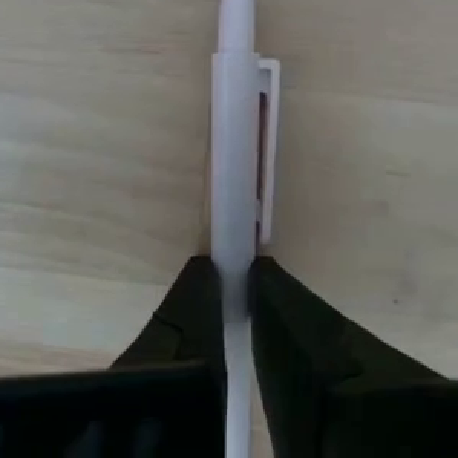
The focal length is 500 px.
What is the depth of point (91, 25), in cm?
9.4
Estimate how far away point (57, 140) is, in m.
0.100
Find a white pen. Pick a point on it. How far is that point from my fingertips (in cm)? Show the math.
Where the fingertips would meet: at (240, 274), depth: about 11.0 cm
White pen: at (245, 72), depth: about 9.3 cm
Ahead = object depth - fingertip depth = 9.3 - 11.0 = -1.7 cm
Right of the fingertips: about 0.0 cm
Down from the fingertips: about -4.0 cm
Total distance = sqrt(ahead^2 + right^2 + down^2) = sqrt((-1.7)^2 + 0.0^2 + (-4.0)^2) = 4.3 cm
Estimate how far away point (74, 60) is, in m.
0.096
